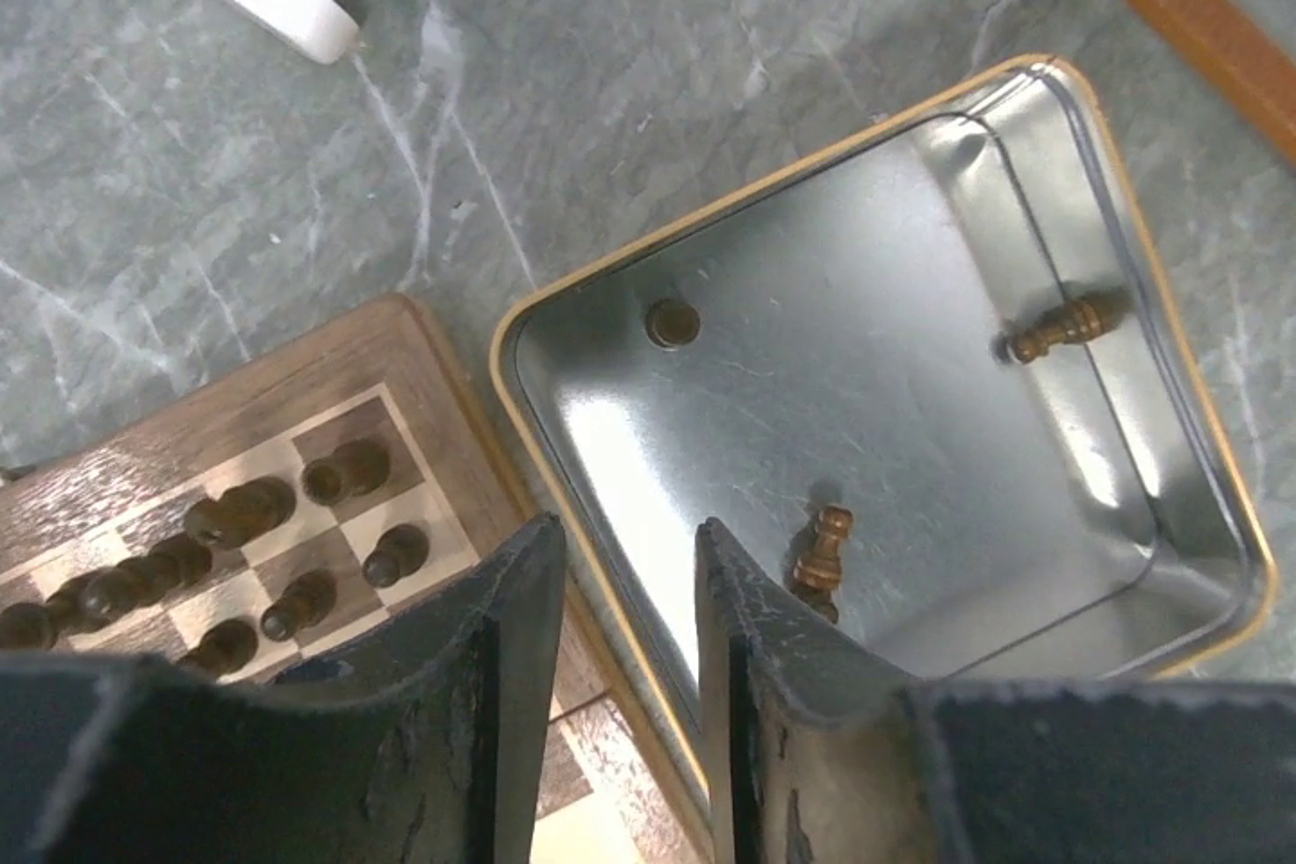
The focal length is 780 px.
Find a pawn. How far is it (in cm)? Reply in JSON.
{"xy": [400, 553], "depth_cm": 22.7}
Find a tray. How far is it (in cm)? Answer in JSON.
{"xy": [1057, 553], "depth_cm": 28.0}
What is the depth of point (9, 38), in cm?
24.4
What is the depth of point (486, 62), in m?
0.253
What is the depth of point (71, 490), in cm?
23.6
